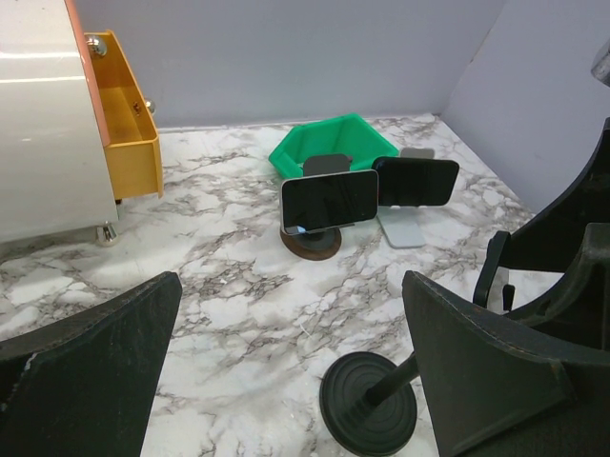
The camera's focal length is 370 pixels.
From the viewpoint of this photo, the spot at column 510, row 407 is 7.2 cm away.
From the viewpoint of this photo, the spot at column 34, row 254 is 43.4 cm away.
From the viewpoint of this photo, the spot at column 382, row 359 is 45.0 cm away.
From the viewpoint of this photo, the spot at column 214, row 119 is 67.3 cm away.
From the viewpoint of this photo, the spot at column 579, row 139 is 68.9 cm away.
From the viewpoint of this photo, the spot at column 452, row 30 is 75.0 cm away.
